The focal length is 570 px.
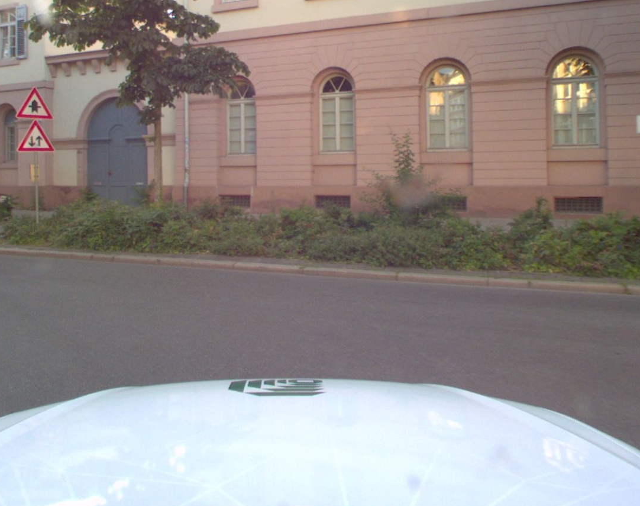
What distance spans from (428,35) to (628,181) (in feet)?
19.4

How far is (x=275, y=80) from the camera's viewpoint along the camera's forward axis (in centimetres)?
1639

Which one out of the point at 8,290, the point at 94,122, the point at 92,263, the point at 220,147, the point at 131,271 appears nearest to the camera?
the point at 8,290

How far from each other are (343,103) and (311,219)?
5.93 metres

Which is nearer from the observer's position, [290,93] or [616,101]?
[616,101]

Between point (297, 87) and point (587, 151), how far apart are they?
7691mm

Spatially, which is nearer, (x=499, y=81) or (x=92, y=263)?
(x=92, y=263)

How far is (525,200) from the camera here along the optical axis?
48.3ft

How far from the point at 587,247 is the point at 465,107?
6.91 metres

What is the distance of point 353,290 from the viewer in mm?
7993

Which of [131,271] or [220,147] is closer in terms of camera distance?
[131,271]

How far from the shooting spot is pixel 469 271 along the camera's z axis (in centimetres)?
899

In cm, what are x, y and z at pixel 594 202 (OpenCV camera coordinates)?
(648, -126, 1440)

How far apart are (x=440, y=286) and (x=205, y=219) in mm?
5996

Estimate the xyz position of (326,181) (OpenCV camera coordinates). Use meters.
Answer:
(0.12, -2.06, 16.60)

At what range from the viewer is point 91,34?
1013cm

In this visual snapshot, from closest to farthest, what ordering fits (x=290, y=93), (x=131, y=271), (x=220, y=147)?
1. (x=131, y=271)
2. (x=290, y=93)
3. (x=220, y=147)

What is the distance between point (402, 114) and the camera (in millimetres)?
15444

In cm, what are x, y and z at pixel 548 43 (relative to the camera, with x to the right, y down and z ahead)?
(557, -510, 1409)

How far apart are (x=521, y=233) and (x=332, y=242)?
129 inches

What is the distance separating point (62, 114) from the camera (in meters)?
19.5

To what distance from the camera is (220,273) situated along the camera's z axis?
30.7 ft

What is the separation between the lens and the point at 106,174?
19.5 meters
